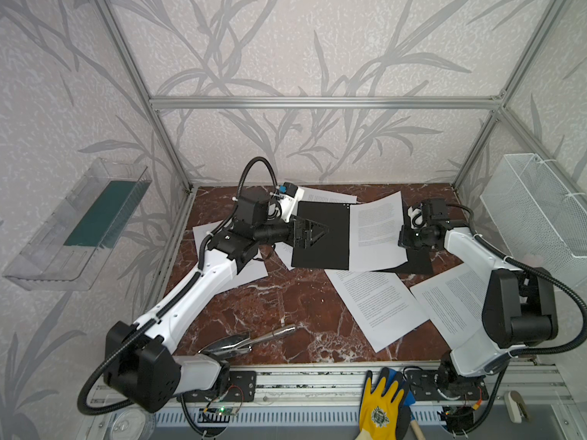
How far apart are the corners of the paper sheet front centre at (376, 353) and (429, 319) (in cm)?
20.5
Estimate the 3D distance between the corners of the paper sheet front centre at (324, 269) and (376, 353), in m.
0.294
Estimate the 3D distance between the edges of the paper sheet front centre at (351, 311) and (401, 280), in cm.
20.8
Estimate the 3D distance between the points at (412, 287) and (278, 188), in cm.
58.8
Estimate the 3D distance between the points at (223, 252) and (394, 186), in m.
0.885
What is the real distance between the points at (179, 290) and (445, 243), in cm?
57.1
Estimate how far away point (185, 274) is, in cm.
97.1
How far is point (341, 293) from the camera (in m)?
0.929
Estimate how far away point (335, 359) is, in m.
0.800
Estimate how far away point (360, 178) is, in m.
1.262
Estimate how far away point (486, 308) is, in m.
0.506
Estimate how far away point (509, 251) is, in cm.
79.6
